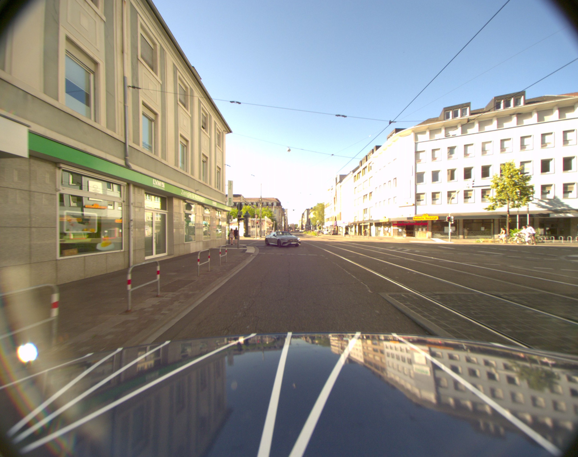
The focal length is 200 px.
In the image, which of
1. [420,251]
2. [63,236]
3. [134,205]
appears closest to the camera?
[63,236]

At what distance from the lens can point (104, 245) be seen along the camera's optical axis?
22.6ft

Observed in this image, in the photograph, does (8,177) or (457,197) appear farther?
(457,197)

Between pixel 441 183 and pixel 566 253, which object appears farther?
pixel 441 183

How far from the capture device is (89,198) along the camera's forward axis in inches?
249

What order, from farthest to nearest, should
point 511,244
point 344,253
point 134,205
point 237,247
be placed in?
point 511,244
point 237,247
point 344,253
point 134,205

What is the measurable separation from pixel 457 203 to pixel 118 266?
35936 millimetres

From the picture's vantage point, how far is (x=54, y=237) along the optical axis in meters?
5.40

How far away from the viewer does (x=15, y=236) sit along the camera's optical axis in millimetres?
4617

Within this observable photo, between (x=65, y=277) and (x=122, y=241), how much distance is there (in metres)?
2.12

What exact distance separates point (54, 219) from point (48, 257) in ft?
3.24

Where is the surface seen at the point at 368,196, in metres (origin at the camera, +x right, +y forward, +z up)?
(17.41, 45.36, 7.75)

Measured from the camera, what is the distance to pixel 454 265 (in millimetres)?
8565

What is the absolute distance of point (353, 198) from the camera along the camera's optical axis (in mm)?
54994

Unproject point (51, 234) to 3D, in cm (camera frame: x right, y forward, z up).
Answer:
(-625, 531, -10)

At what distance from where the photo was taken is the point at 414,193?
29.8 metres

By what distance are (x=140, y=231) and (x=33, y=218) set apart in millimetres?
3517

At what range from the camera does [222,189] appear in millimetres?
18601

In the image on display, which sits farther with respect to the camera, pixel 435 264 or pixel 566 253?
pixel 566 253

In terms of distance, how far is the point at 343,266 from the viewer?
340 inches

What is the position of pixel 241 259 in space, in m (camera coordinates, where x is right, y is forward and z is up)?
(-2.74, 11.37, -1.60)

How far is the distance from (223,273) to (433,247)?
16.9 meters

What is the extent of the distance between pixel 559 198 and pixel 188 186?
39.5 meters
